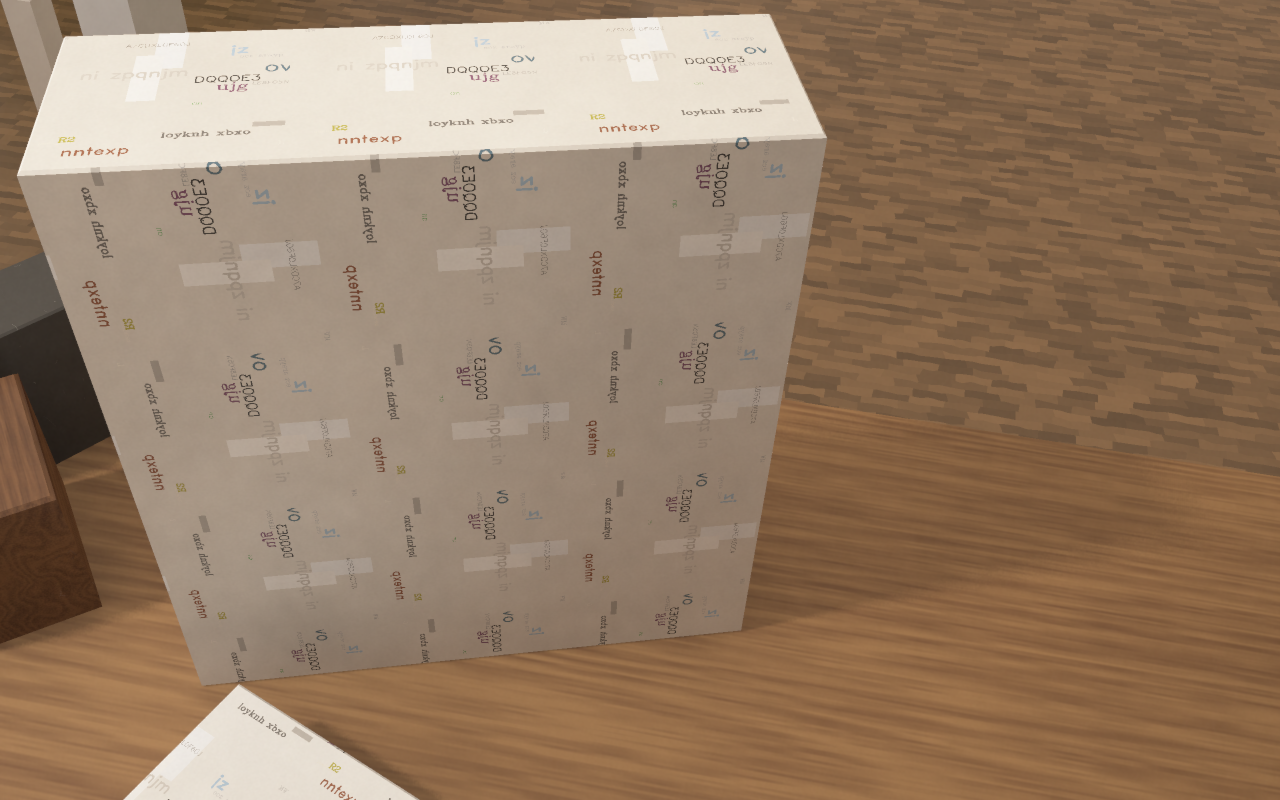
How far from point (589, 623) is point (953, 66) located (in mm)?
2328

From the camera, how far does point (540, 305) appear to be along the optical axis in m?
0.324

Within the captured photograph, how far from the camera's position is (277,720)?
0.376m

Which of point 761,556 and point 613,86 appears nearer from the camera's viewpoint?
point 613,86

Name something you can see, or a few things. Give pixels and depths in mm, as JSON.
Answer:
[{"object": "box", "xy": [435, 323], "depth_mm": 323}]

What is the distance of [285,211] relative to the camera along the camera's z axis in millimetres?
292

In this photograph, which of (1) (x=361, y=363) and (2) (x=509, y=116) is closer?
(2) (x=509, y=116)

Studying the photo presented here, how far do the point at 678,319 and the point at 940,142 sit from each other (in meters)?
2.118

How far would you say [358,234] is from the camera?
0.300m

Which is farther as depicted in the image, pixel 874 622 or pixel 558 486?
pixel 874 622

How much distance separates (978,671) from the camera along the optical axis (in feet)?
1.432

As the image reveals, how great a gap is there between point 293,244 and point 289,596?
13.8cm

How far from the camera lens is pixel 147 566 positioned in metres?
0.452

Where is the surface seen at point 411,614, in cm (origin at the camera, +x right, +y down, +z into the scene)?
(-7.4, 7.0, 40.8)

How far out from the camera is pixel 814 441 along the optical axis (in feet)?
1.680

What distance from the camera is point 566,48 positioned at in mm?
324

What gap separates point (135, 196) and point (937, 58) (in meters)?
2.467

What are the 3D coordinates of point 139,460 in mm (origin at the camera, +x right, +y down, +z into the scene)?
(-136, 16, 341)
